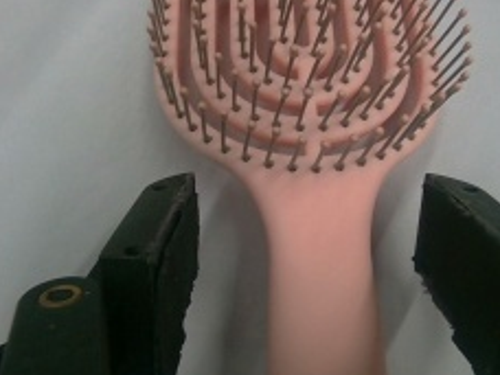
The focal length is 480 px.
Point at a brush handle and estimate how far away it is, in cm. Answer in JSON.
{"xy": [327, 371], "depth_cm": 8.5}
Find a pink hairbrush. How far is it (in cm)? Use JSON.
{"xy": [310, 49], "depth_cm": 11.4}
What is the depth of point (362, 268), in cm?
9.3
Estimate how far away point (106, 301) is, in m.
0.066
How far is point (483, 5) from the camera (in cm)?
13.7
